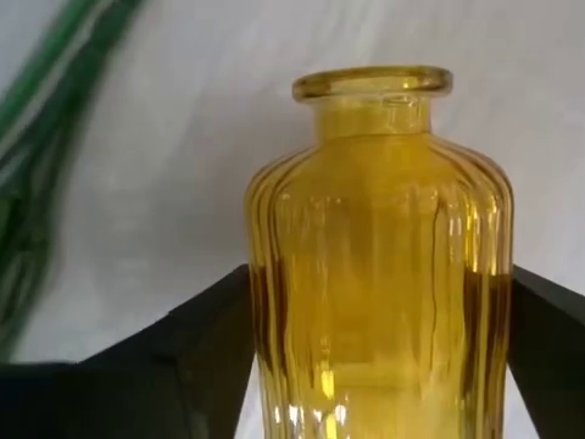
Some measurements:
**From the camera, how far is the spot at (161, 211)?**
Around 5.2 inches

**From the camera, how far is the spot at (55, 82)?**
Around 4.7 inches

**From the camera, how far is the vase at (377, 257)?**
Around 2.9 inches

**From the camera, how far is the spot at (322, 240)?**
Around 3.0 inches

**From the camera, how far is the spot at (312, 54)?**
Around 5.0 inches

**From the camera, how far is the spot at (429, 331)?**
Around 3.0 inches

